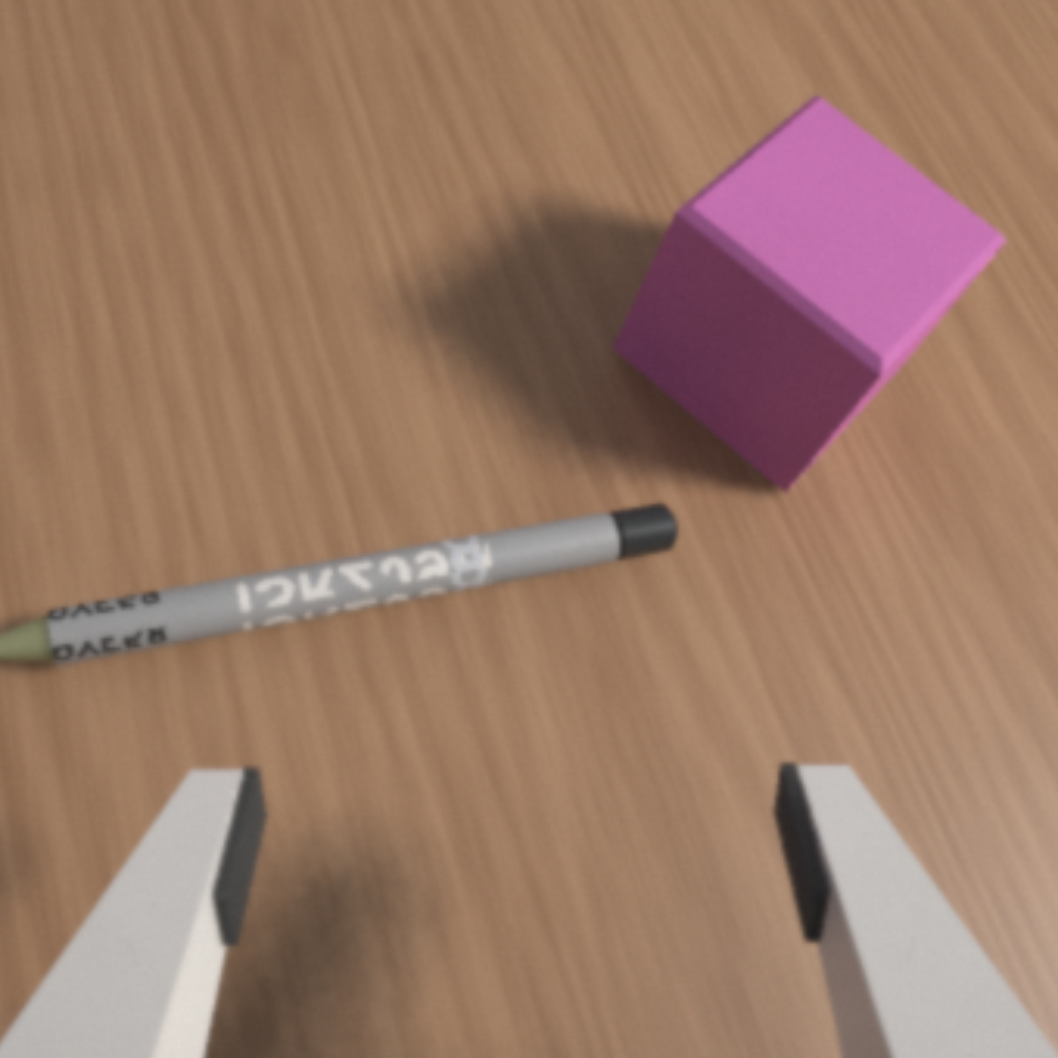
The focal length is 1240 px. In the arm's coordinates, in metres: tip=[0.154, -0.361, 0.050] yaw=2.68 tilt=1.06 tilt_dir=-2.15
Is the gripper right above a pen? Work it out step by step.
Pen: pixel (331, 586)
Going straight down, the gripper lands at: (467, 857)
Error right in the image ~ -0.021 m
Error up in the image ~ 0.034 m
Image right, in the arm's axes = (cos(yaw), sin(yaw)) = (cos(2.68), sin(2.68)) = (-0.895, 0.445)
Image up, in the arm's axes = (-sin(yaw), cos(yaw)) = (-0.445, -0.895)
Move = error right * image right + error up * image up = -0.021 * (-0.895, 0.445) + 0.034 * (-0.445, -0.895) = (0.004, -0.040) m
New position = tip + move = (0.154, -0.361) + (0.004, -0.040) = (0.158, -0.401) m
Distance to move = sqrt(0.004**2 + (-0.040)**2) = 0.040 m
Lined up (within 0.02 m)? 0.040 >= 0.02, so no
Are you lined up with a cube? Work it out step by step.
Cube: pixel (801, 287)
Going straight down, the gripper lands at: (467, 857)
Error right in the image ~ 0.041 m
Error up in the image ~ 0.073 m
Image right, in the arm's axes = (cos(yaw), sin(yaw)) = (cos(2.68), sin(2.68)) = (-0.895, 0.445)
Image up, in the arm's axes = (-sin(yaw), cos(yaw)) = (-0.445, -0.895)
Move = error right * image right + error up * image up = 0.041 * (-0.895, 0.445) + 0.073 * (-0.445, -0.895) = (-0.069, -0.047) m
New position = tip + move = (0.154, -0.361) + (-0.069, -0.047) = (0.085, -0.408) m
Distance to move = sqrt((-0.069)**2 + (-0.047)**2) = 0.083 m
Lined up (within 0.02 m)? 0.083 >= 0.02, so no
